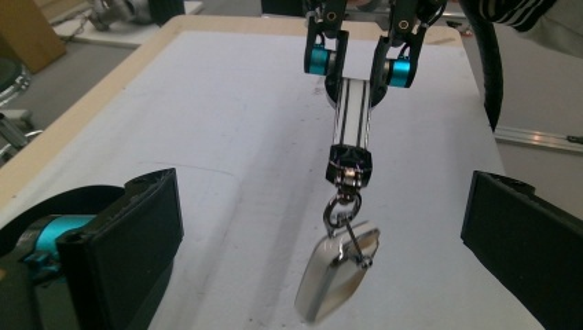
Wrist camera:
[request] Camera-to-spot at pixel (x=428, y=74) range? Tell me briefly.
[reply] Estimated at 431 millimetres.
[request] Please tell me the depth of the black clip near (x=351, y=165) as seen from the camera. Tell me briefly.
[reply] Roughly 123 millimetres.
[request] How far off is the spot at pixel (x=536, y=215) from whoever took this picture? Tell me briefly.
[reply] The spot at pixel (x=536, y=215) sits about 69 millimetres away.
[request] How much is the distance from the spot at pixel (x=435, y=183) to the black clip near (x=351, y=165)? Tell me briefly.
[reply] I get 219 millimetres.
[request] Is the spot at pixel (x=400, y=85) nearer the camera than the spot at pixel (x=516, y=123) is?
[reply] yes
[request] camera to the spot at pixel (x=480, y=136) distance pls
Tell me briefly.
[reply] Somewhere near 345 millimetres.
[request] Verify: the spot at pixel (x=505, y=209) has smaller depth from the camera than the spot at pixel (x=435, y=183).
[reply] yes
